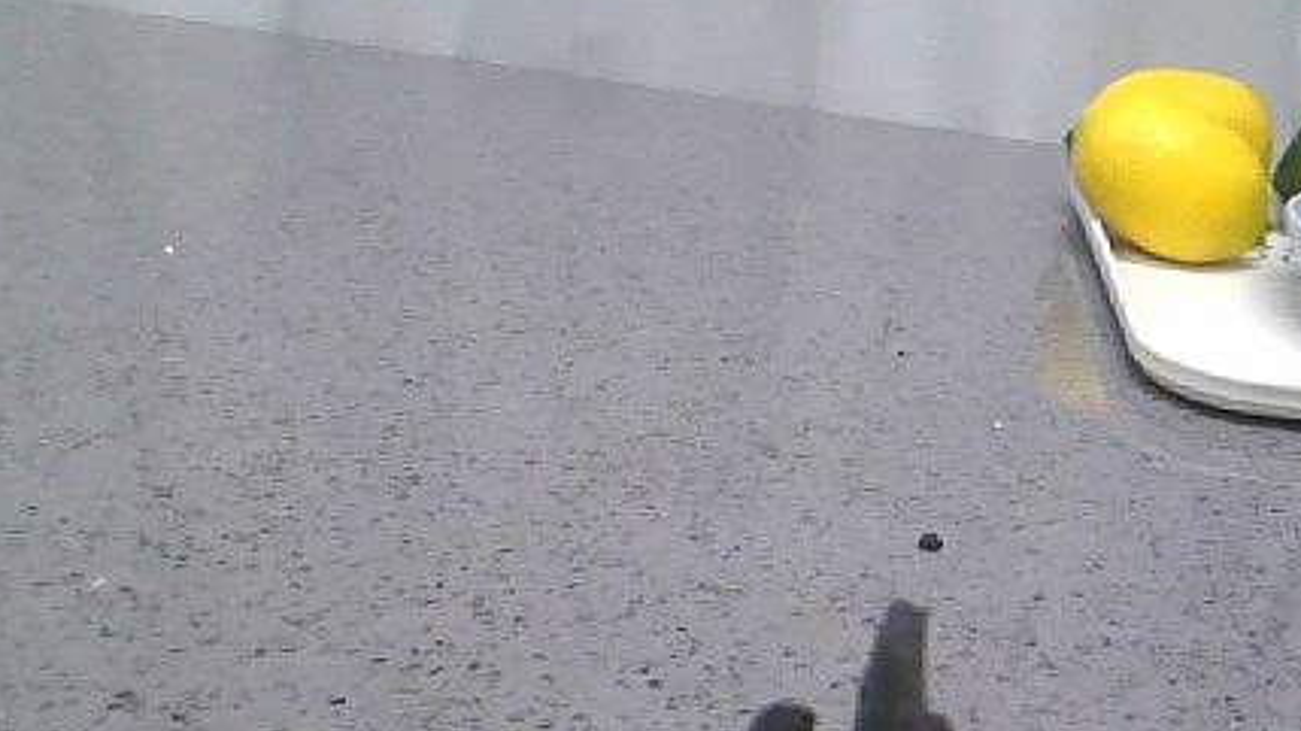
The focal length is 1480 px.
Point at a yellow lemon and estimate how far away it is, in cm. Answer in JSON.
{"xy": [1178, 183], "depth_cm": 54.5}
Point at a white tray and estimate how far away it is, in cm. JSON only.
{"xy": [1238, 335], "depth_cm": 50.2}
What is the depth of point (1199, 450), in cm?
41.2
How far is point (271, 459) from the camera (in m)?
0.336
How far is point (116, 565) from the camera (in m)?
0.287
